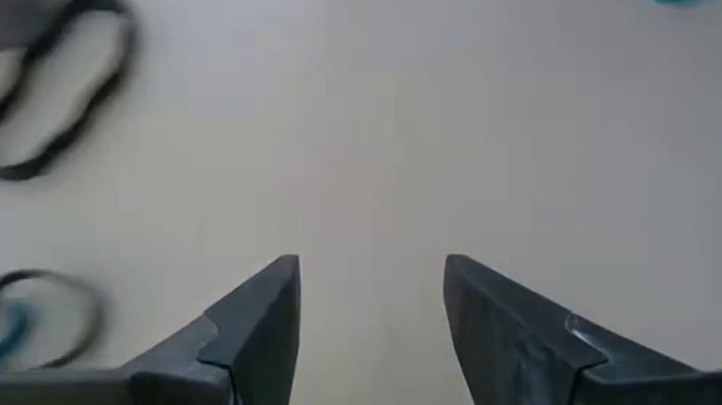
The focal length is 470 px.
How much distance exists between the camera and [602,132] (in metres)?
0.28

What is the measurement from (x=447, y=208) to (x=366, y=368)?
97 mm

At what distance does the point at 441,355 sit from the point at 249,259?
0.364 ft

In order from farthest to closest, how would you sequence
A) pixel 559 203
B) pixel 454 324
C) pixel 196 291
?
1. pixel 559 203
2. pixel 196 291
3. pixel 454 324

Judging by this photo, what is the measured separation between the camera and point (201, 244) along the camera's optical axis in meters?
0.25

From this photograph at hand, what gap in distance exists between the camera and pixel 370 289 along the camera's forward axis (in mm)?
245

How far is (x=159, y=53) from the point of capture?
0.31 m

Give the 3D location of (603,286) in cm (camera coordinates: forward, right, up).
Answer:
(24.8, 12.5, -4.4)

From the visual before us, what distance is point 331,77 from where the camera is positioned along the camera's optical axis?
300 mm

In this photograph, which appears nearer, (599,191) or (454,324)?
(454,324)

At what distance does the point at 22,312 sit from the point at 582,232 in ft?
1.00

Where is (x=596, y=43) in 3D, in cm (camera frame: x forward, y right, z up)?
(31.3, 15.4, 10.4)

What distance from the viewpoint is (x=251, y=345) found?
0.07 meters

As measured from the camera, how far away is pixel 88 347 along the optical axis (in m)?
0.23

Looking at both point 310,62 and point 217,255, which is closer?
point 217,255

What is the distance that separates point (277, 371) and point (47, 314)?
21.9 centimetres

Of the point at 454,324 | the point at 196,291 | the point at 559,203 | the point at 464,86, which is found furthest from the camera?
the point at 464,86

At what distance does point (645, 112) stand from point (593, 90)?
0.03 m

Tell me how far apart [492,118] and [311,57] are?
122 mm

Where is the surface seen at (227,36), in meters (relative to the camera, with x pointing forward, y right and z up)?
(0.312, -0.093, 0.115)

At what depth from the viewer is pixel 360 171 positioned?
0.895ft

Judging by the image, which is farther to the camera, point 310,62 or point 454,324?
point 310,62

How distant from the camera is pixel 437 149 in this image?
27.9cm
